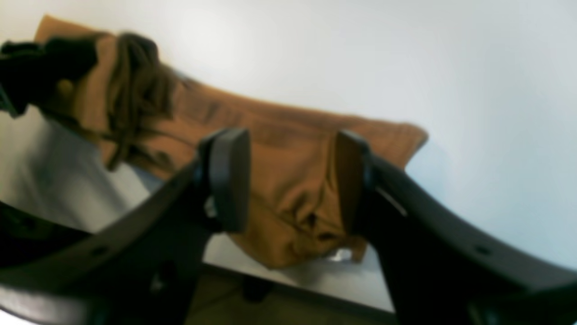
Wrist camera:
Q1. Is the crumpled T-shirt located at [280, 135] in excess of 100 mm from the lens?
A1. Yes

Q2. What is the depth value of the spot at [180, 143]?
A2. About 239 mm

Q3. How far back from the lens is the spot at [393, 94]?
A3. About 216 mm

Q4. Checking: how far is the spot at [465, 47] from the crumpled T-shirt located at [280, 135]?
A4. About 172 mm

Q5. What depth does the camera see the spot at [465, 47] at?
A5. About 203 mm

